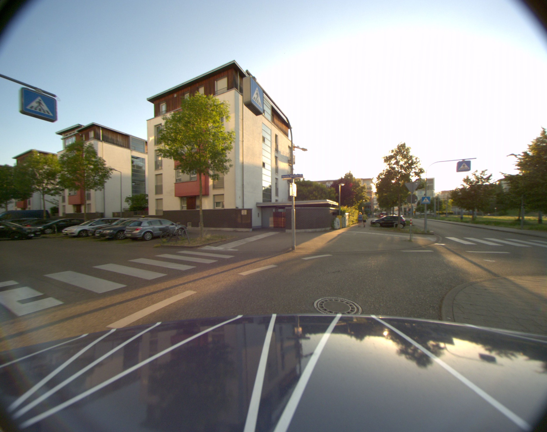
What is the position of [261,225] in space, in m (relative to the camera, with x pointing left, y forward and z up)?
(1.36, 20.91, -0.83)

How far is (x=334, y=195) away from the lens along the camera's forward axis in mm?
28324

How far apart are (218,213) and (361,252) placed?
503 inches

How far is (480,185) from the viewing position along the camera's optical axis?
1217 inches

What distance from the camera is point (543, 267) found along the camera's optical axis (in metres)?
6.70

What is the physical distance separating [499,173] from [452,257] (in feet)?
63.2

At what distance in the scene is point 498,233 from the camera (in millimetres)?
17382

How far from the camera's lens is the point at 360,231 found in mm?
17786

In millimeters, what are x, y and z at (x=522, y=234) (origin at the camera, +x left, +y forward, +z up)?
(-20337, 15731, -1364)

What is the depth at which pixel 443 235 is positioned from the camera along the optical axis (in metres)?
17.0

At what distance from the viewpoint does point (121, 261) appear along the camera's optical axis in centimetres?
765

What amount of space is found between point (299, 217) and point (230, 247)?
651 cm

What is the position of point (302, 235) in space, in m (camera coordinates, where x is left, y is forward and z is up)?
(-2.03, 14.24, -1.32)

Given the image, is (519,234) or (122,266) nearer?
(122,266)

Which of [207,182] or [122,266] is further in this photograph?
[207,182]

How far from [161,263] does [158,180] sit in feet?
59.0

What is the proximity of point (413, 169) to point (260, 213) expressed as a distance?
14293mm

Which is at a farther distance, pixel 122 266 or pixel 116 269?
pixel 122 266

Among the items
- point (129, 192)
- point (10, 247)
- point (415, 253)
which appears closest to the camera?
point (415, 253)

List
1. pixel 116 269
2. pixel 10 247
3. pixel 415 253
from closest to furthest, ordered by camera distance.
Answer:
pixel 116 269, pixel 415 253, pixel 10 247

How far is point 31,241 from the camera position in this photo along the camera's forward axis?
14.7m

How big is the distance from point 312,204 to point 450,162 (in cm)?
1153

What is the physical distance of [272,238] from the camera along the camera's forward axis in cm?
1322
